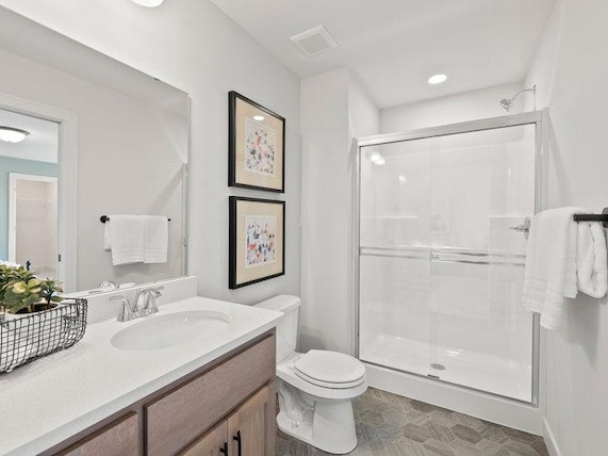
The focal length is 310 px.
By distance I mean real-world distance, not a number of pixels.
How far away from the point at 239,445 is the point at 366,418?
1.21 metres

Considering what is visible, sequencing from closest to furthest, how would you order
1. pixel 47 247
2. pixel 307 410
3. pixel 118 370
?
1. pixel 118 370
2. pixel 47 247
3. pixel 307 410

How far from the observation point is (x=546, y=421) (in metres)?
1.84

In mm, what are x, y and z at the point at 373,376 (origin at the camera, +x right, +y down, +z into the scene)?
(524, 1135, 2416)

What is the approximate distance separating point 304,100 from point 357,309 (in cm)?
177

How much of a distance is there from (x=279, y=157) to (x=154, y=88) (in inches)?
39.8

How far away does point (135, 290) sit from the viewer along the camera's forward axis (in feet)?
4.39

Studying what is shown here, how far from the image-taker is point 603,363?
1.14 m

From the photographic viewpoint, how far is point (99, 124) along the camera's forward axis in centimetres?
122

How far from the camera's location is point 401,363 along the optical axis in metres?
2.43

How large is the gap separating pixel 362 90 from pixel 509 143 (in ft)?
4.05

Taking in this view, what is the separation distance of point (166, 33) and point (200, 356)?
4.82 feet

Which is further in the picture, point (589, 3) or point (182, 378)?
point (589, 3)

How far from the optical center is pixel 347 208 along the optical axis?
247 cm

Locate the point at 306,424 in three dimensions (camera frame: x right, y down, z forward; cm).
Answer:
(1, 116, 185)

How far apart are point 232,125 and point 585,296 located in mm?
1871

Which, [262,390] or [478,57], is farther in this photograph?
[478,57]

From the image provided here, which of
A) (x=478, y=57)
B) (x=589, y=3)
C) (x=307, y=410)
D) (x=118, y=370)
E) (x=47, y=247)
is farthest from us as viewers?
(x=478, y=57)

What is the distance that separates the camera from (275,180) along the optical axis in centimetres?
224

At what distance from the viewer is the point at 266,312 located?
1.36 metres

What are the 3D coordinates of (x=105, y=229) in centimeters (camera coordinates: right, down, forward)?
(-82, 1, 126)

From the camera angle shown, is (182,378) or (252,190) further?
(252,190)

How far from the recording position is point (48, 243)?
1083 mm
